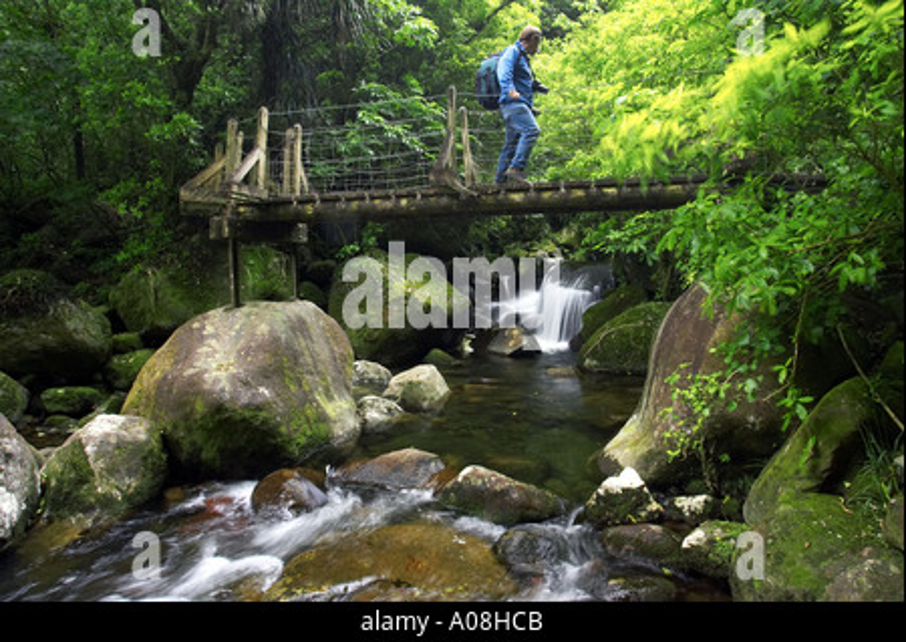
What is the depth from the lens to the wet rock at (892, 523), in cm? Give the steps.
Opposite edges: (900, 495), (900, 551)
Physical size across the line of sight ≈ 25.7 cm
Size in pixels = 551 - 495 = 56 px
Focal length ≈ 550 px
Distance = focal length · physical size / size in pixels = 550 · 25.7 / 56 = 252.4 cm
